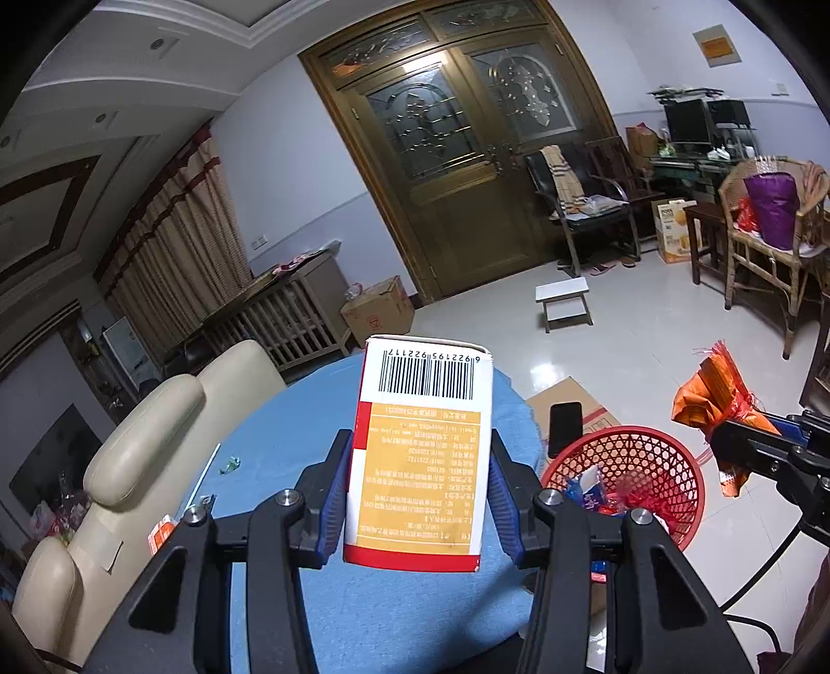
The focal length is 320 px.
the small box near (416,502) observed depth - 3.4 inches.
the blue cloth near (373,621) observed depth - 10.4 inches.
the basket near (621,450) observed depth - 15.7 inches.
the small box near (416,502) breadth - 1.6 inches.
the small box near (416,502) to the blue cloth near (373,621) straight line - 12.3 inches.
